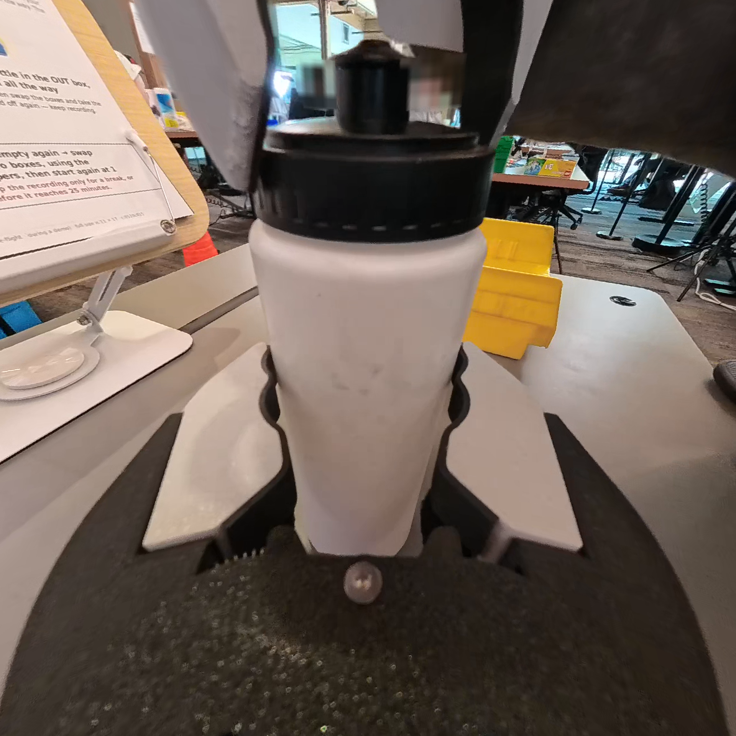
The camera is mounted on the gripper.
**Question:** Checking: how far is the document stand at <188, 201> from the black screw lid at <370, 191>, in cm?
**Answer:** 33.2 cm

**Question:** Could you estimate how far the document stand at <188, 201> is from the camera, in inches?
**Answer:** 12.2 in

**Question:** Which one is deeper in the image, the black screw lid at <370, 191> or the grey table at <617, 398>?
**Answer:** the grey table

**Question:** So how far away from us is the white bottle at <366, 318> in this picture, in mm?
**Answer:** 77 mm

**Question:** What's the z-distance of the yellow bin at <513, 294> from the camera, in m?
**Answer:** 0.306 m

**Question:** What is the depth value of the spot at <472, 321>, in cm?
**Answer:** 34.4 cm

